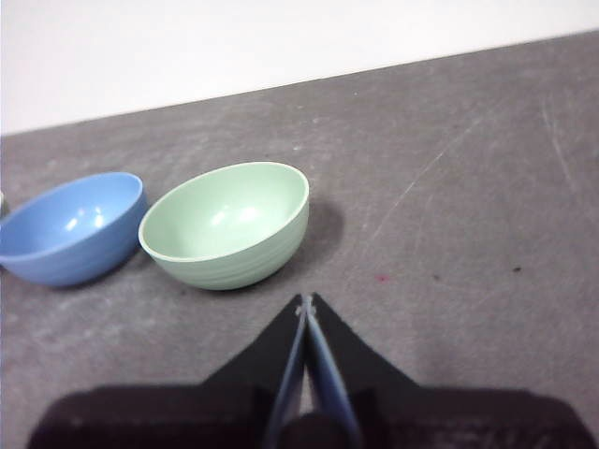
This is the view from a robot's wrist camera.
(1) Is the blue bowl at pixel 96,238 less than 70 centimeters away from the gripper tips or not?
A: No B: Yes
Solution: B
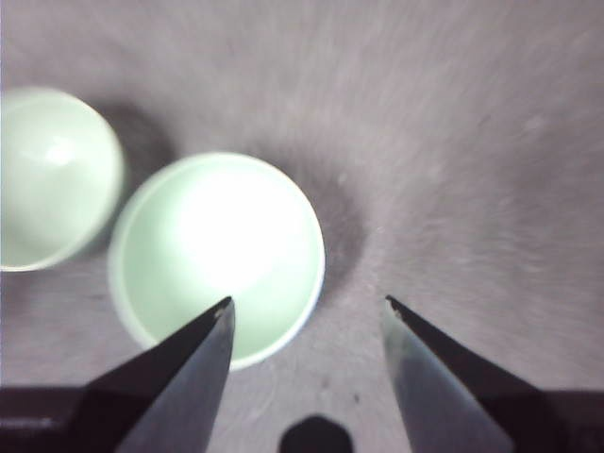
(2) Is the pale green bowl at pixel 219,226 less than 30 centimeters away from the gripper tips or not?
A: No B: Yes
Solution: B
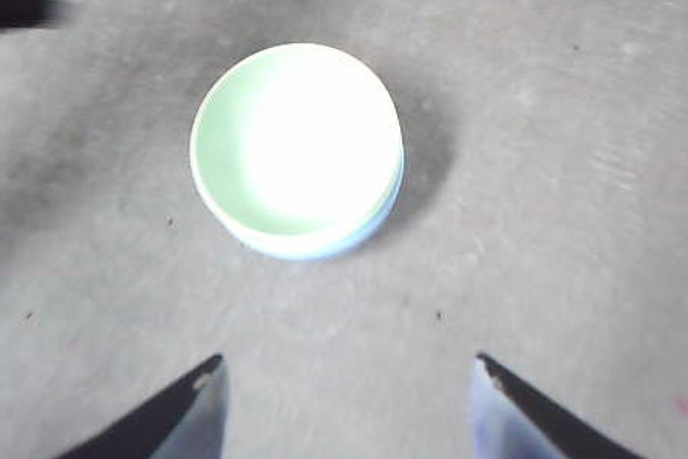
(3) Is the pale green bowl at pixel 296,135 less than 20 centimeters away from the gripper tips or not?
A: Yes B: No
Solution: B
